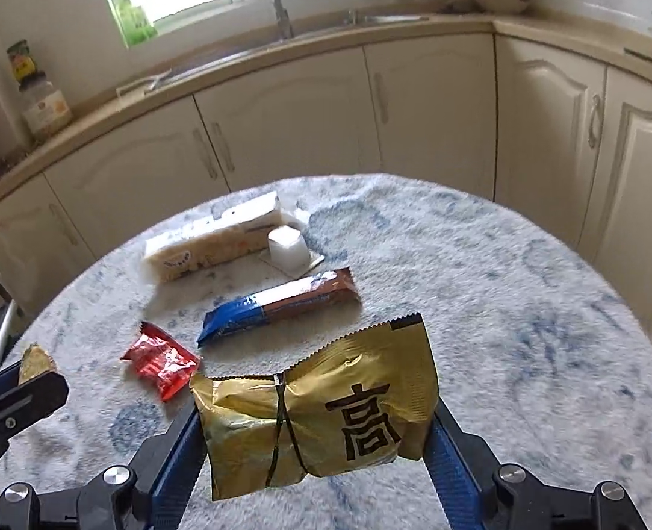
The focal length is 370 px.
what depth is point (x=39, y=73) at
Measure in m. approx. 0.911 metres
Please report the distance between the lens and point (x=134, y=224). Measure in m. approx. 0.940 metres
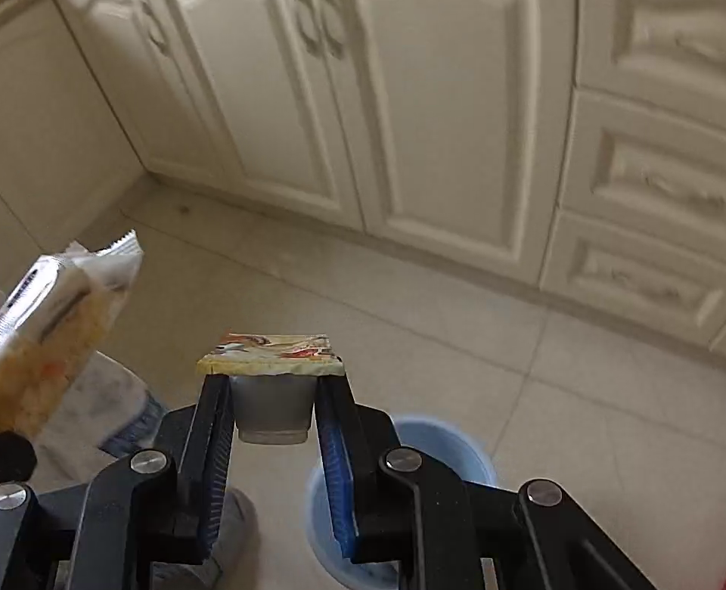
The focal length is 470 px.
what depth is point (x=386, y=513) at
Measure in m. approx. 0.076 metres
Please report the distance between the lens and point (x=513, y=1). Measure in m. approx. 0.502 metres
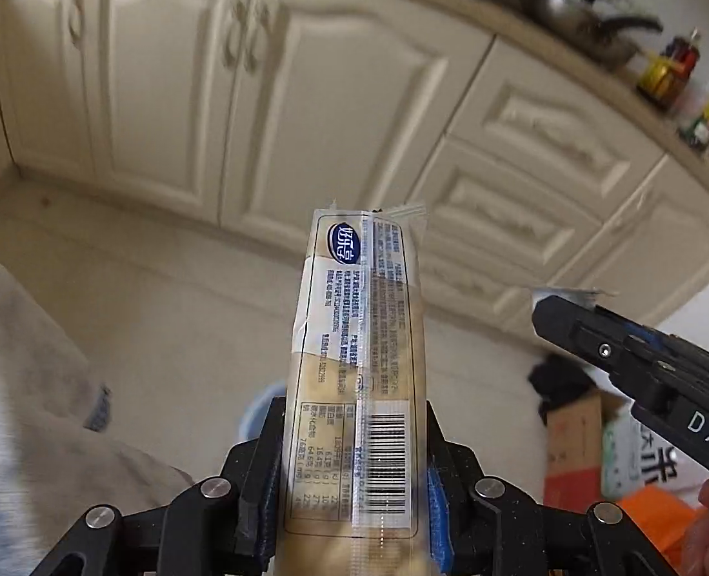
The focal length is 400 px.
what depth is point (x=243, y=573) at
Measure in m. approx. 0.063 metres
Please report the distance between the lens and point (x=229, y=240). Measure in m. approx. 1.136 metres
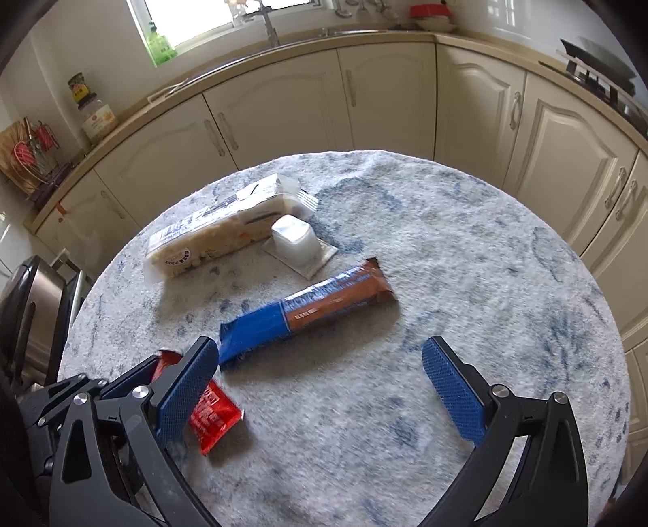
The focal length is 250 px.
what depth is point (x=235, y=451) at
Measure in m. approx. 0.109 metres
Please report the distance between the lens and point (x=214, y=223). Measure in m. approx. 0.173 metres
